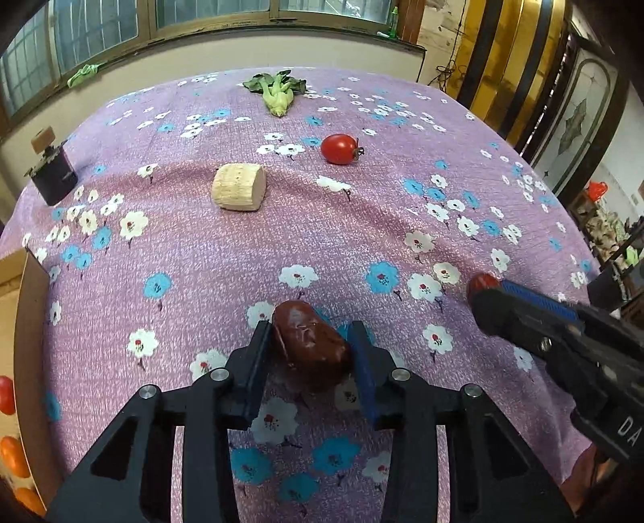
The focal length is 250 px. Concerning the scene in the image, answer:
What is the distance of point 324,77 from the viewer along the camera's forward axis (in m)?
0.403

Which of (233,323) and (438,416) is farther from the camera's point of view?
(233,323)

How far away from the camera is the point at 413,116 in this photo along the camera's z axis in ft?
1.064

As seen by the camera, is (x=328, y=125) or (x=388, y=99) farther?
(x=388, y=99)

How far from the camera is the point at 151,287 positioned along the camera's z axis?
133 mm

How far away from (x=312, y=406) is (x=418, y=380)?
0.058 metres

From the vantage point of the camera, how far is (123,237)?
15.1 centimetres

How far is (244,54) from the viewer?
0.794 metres

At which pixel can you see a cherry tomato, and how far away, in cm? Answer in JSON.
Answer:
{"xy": [339, 149], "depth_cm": 19.7}

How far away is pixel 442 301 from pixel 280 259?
4.26 inches

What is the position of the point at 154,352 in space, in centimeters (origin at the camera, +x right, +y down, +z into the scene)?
(-8.6, 4.9, 11.2)

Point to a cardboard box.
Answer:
(30, 333)

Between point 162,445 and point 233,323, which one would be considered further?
point 233,323

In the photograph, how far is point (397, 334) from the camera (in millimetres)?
132

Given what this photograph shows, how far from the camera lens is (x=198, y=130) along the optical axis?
242 millimetres

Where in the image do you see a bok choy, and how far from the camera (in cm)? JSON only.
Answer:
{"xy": [275, 91], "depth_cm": 27.7}

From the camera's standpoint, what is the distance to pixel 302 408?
0.349 feet

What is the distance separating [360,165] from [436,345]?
16.6 centimetres

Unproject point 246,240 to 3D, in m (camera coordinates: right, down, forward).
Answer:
(-0.041, -0.015, 0.158)

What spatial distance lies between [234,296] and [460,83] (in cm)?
158.1

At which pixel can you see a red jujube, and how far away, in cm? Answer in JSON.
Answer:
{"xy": [309, 348], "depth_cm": 9.9}

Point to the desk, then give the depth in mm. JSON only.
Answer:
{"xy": [402, 192], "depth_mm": 201}
